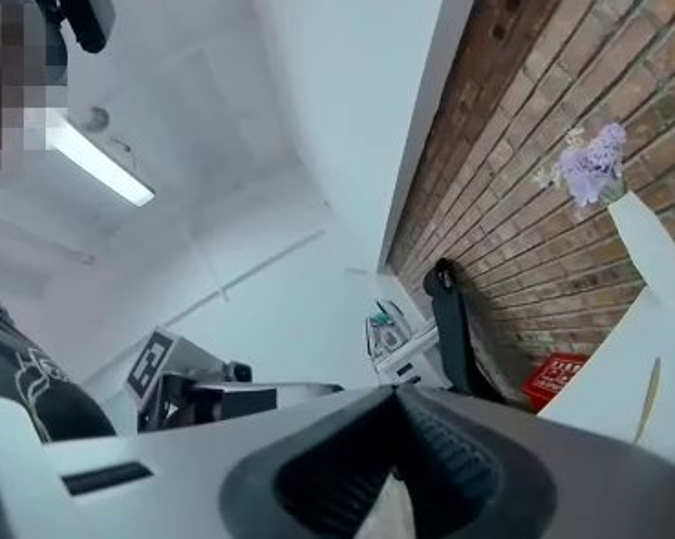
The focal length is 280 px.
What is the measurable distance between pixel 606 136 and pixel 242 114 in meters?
2.76

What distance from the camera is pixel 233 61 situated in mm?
1819

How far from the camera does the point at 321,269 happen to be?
9.535 ft

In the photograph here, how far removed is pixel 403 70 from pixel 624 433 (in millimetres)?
846

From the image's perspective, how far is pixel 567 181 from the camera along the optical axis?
318 millimetres

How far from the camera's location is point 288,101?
6.903 ft

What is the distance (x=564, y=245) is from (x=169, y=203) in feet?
11.58

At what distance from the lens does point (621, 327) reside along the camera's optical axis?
34.8 cm

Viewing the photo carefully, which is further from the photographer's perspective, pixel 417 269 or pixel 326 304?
pixel 326 304

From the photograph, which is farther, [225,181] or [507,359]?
[225,181]

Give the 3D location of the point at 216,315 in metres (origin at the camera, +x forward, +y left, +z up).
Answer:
(2.943, 1.299, -0.491)

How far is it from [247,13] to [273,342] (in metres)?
2.79

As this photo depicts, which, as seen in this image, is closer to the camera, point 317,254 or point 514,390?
point 514,390

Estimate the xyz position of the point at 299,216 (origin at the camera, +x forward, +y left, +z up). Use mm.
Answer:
(3107, 440, 591)

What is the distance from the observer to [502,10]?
0.37 m

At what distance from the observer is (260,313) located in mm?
2877

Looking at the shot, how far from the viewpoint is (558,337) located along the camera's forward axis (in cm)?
77.5

